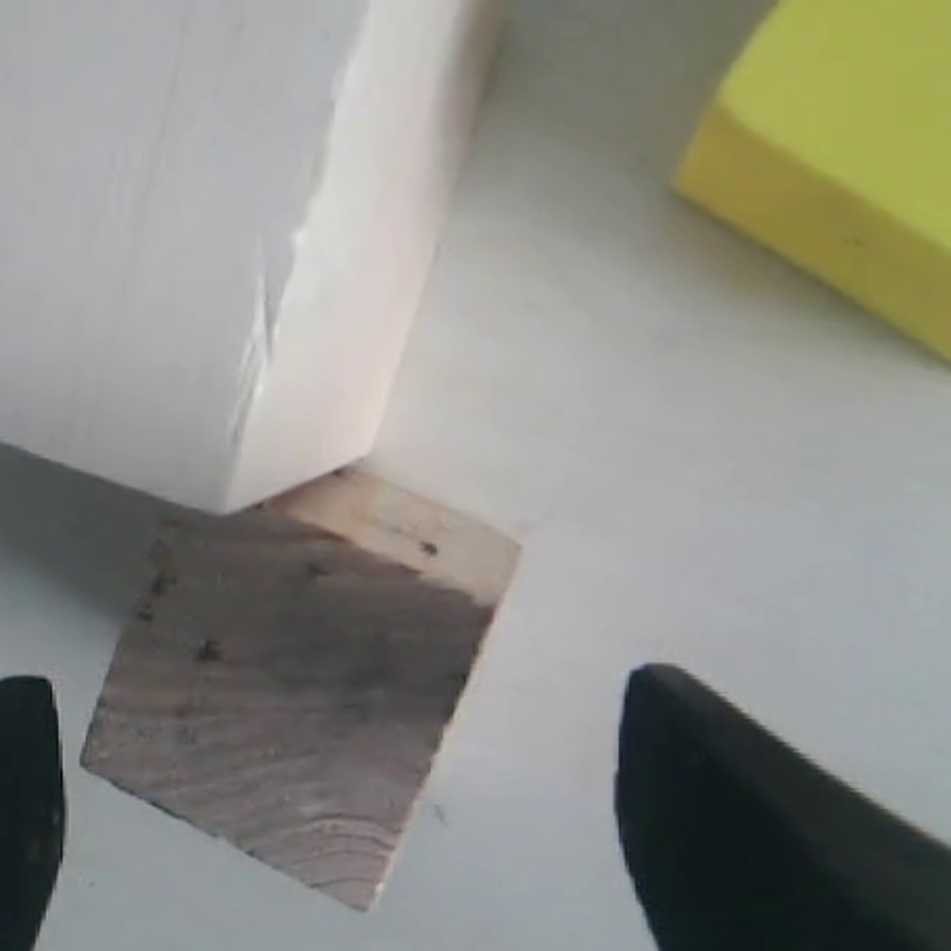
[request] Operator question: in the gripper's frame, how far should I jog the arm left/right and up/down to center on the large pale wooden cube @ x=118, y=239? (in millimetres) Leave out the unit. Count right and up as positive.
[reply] -24, 57
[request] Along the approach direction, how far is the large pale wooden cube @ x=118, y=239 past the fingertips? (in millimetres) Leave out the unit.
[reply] 13
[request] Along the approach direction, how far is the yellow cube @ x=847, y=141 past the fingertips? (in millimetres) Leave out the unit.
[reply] 17
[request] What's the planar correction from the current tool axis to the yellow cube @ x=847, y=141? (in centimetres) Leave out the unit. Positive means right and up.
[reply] 5.6, 6.6
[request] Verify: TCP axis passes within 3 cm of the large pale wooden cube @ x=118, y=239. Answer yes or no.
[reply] No.
